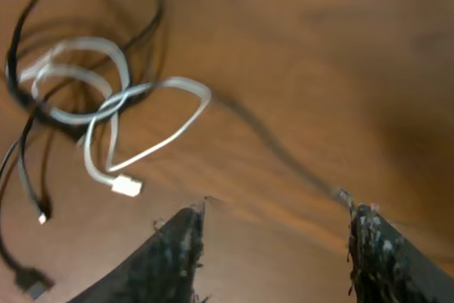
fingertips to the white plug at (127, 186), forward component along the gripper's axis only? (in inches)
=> 8.4 in
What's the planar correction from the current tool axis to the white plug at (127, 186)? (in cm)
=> Left by 14.4 cm, down by 13.6 cm
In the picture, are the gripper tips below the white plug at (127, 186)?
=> Yes
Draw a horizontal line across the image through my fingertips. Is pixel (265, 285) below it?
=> Yes
